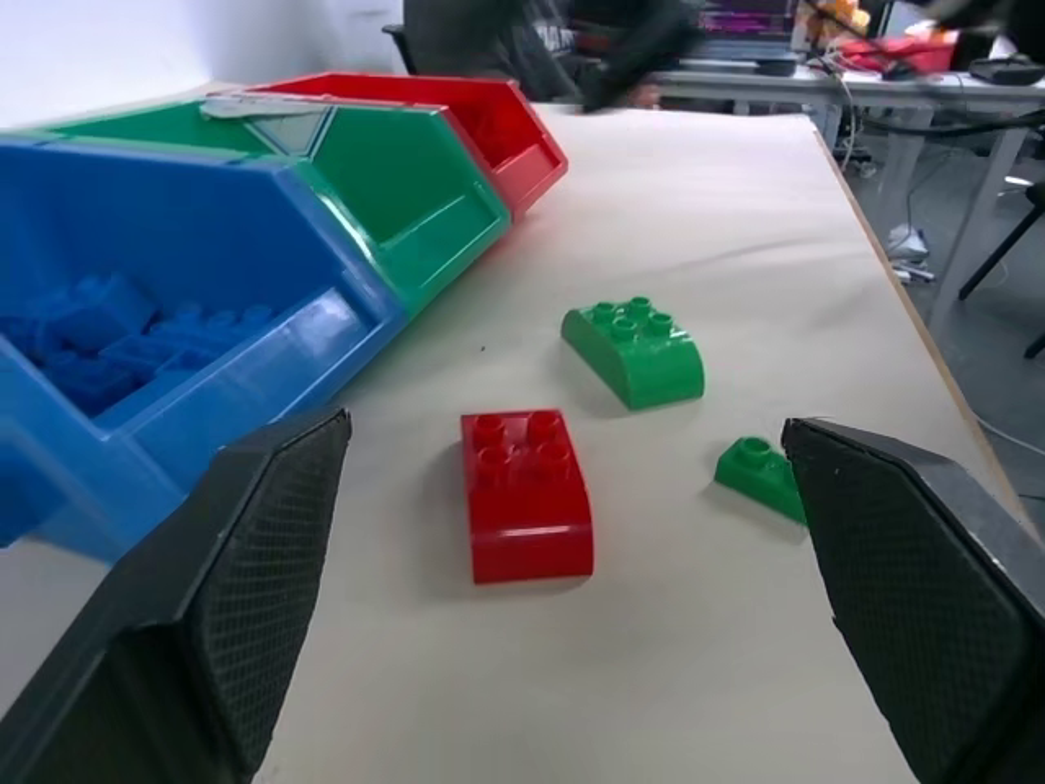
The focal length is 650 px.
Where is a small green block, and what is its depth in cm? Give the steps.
Position in the image: (632, 343)
Edge pixels: (605, 381), (671, 320)
Span in pixels = sqrt((671 - 605)^2 + (381 - 320)^2) = 90 px
Real span: about 3.5 cm
Depth = focal length * real span / span in pixels = 650 * 3.5 / 90 = 25.3 cm
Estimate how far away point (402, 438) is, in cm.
22.2
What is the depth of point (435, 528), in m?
0.18
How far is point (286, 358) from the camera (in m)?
0.19
